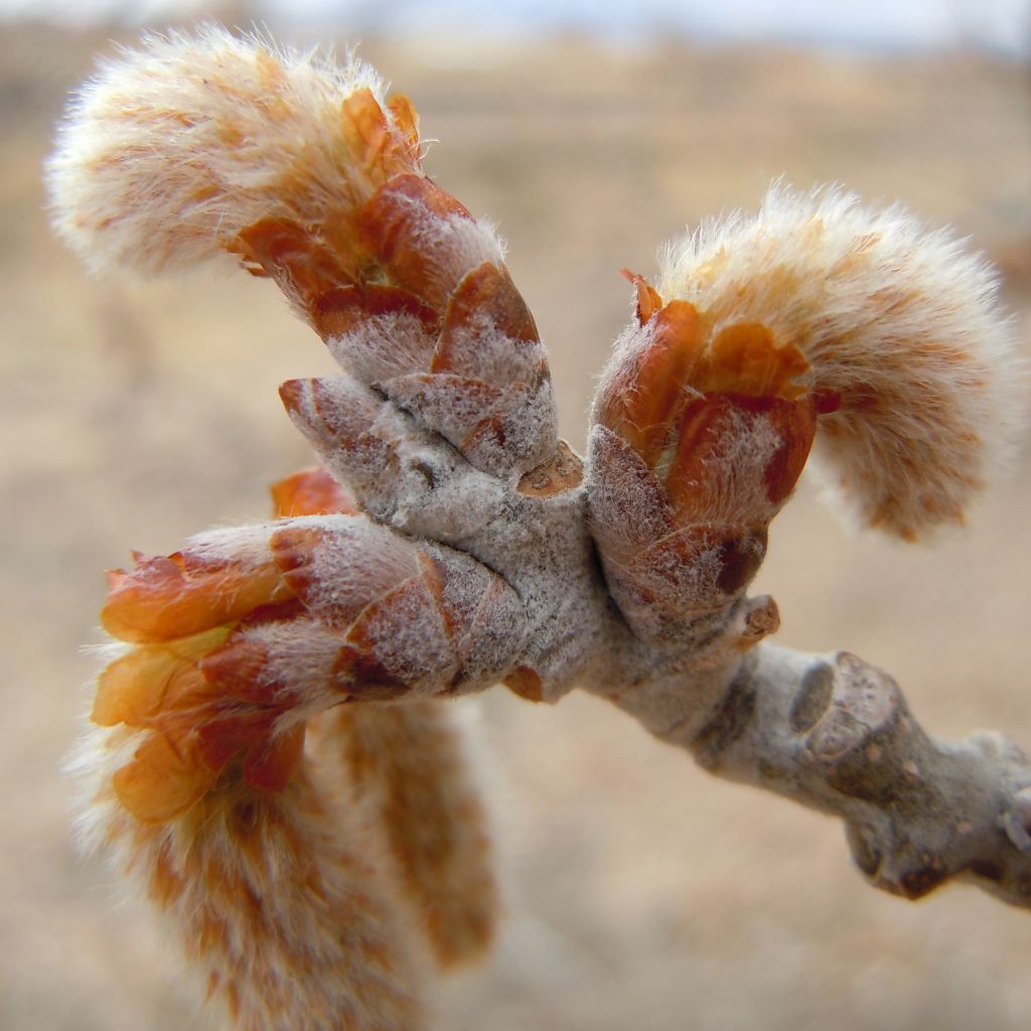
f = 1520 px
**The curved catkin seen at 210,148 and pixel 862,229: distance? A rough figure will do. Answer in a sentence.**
The vector from the curved catkin seen at 210,148 to pixel 862,229 has a length of 2 centimeters.

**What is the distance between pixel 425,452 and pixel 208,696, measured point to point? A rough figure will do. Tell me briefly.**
Pixel 425,452 and pixel 208,696 are 1 centimeter apart.

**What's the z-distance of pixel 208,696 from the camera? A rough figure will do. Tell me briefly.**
From the lens, pixel 208,696 is about 4 centimeters away.

